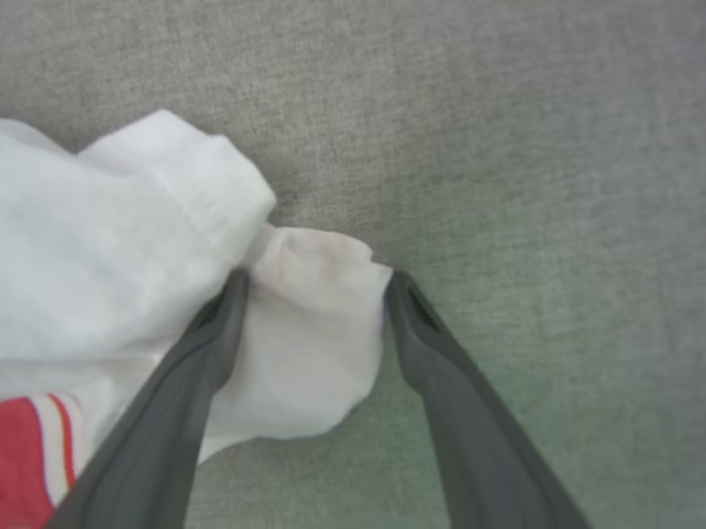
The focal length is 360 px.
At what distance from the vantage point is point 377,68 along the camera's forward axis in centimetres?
8.8

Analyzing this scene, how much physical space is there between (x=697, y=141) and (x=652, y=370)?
6.0cm

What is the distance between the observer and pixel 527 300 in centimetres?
9.9

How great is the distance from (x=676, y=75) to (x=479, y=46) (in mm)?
49

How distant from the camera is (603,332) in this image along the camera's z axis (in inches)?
3.98

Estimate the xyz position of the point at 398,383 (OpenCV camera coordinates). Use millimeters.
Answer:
(12, 33, 103)

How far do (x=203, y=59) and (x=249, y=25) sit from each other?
14 mm

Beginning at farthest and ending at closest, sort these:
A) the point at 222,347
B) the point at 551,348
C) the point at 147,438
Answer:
the point at 551,348 > the point at 222,347 > the point at 147,438

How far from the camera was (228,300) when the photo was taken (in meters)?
0.087

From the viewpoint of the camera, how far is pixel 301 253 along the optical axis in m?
0.095

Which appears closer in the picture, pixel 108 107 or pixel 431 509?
pixel 108 107

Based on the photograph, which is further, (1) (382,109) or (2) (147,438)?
(1) (382,109)

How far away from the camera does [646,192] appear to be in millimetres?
96

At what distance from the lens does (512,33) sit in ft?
0.292

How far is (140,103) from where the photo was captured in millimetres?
86

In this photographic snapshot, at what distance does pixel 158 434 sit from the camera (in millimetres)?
59

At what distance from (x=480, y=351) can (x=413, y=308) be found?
0.026m

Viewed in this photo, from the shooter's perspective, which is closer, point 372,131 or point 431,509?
point 372,131

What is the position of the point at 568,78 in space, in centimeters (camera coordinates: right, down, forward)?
(5.2, -4.5, 9.1)

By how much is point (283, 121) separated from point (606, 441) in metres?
0.124

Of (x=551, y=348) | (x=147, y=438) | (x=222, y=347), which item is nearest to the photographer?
(x=147, y=438)

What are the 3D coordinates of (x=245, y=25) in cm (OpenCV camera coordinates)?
(-2.6, -6.0, 8.5)

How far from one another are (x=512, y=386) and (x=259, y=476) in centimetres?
8.0
